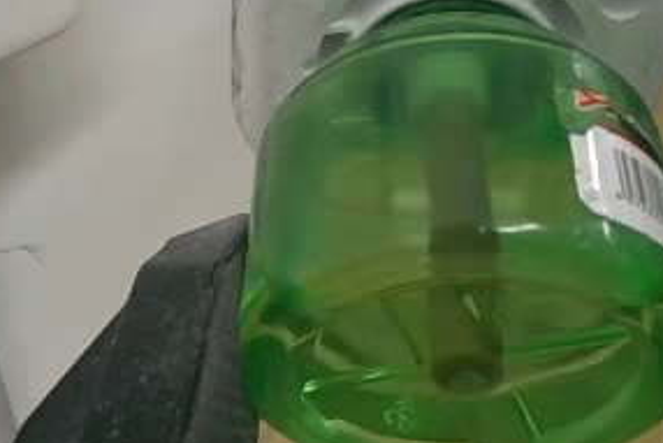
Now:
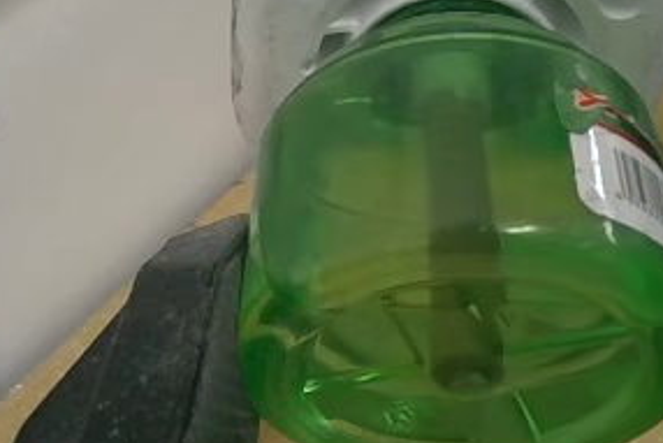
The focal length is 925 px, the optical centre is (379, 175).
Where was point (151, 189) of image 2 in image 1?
hidden
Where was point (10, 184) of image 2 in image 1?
[60, 316]
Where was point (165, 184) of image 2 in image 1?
hidden
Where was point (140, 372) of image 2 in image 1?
on the gripper
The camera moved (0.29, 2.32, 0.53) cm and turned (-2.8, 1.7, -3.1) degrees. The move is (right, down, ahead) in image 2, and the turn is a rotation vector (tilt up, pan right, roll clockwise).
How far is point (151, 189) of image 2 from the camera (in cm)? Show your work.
Same point in image 1: hidden, so can't triangulate
Depth by eye ≈ 37.1 cm
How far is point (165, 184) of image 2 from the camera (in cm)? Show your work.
Same point in image 1: hidden, so can't triangulate
Depth by eye ≈ 37.8 cm
